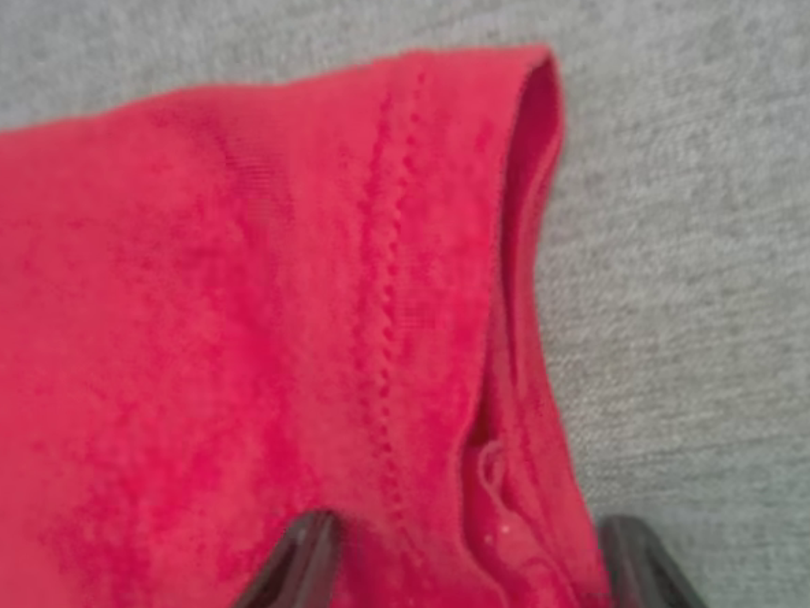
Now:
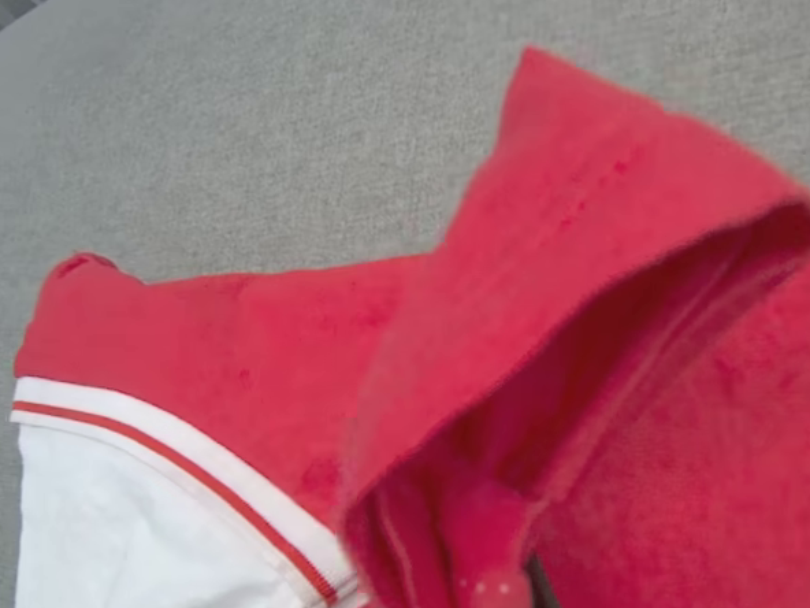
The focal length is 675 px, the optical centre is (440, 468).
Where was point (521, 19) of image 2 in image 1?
out of view
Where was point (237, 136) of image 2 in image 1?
out of view
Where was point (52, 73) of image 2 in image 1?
out of view
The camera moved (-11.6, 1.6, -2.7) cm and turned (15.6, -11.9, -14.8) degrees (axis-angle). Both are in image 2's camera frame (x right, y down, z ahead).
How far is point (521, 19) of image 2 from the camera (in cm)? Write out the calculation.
Match in image 1: out of view, so can't triangulate
Depth ≈ 20.3 cm
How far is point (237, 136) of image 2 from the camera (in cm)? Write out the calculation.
Match in image 1: out of view, so can't triangulate
Depth ≈ 26.0 cm
